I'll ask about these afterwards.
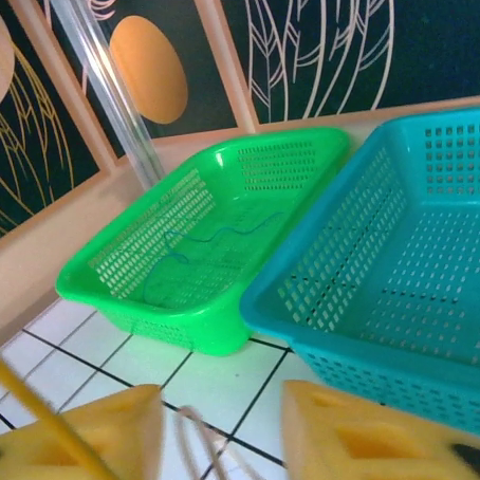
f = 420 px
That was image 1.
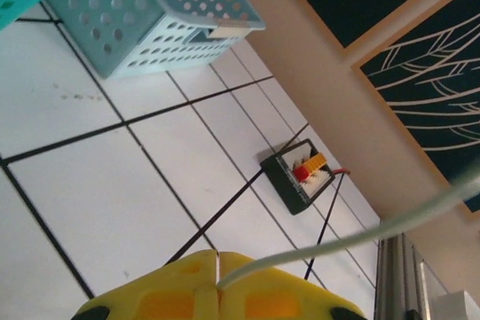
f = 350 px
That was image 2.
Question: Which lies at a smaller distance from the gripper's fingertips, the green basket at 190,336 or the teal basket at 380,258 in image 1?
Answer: the green basket

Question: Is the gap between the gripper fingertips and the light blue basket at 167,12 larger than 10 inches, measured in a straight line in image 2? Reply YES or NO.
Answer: NO

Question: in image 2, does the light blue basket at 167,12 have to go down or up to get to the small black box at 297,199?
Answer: down

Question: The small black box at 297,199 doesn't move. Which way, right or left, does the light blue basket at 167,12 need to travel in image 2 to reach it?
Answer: right

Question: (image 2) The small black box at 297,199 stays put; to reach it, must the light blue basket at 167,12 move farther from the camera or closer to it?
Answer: farther

